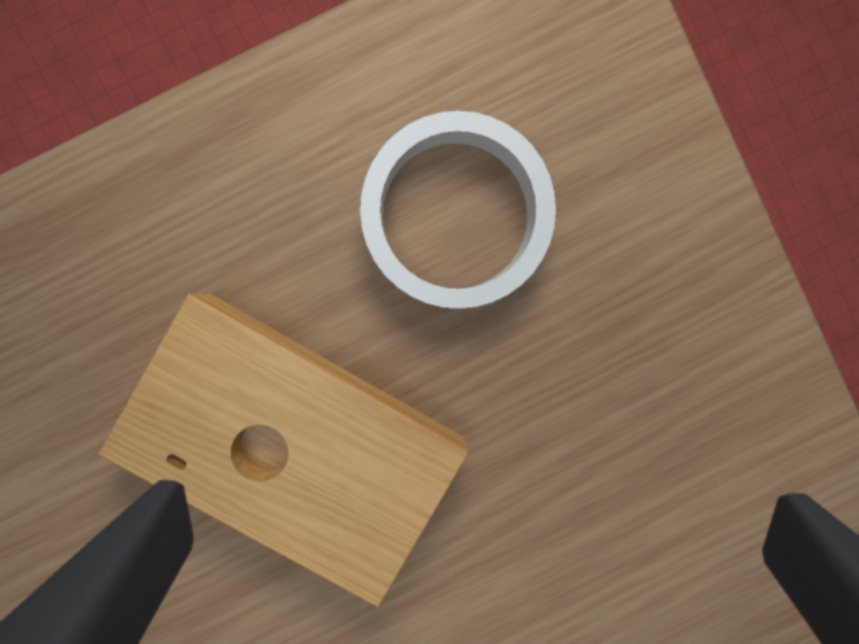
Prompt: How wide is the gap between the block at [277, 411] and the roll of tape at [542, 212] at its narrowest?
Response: around 2 in

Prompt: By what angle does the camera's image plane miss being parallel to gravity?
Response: around 87 deg

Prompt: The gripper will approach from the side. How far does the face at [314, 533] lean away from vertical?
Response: around 90 deg

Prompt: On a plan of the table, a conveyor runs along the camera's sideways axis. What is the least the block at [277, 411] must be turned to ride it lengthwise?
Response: around 30 deg

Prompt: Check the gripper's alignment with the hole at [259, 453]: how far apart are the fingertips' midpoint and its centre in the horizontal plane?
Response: around 4 in

